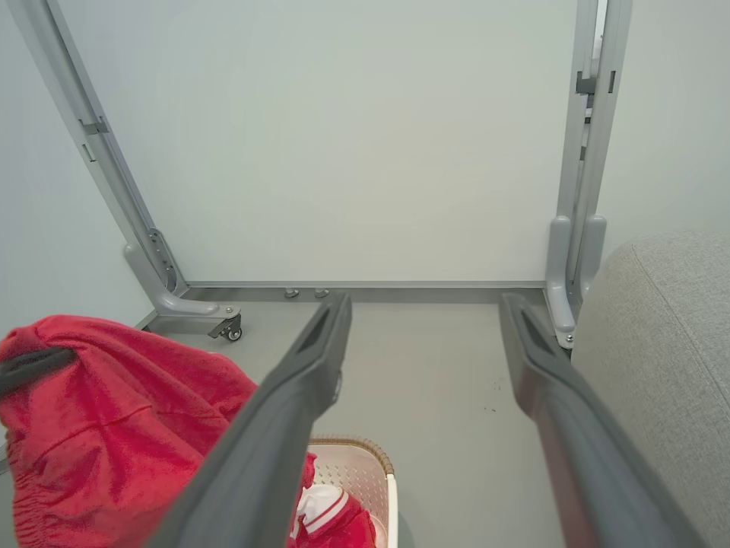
camera depth of the spot at (382, 81) (centimeters): 67.7
the spot at (569, 59) depth value (centimeters): 58.1
the spot at (627, 248) camera depth (centimeters): 43.5
the spot at (725, 80) depth from viewpoint (centimeters): 52.2
the spot at (162, 137) depth estimate (centimeters): 85.0
depth at the spot at (106, 285) (centimeters): 83.1
distance from the spot at (382, 81) to the spot at (162, 137) (centimeters): 50.2
camera depth of the spot at (553, 289) (centimeters): 75.6
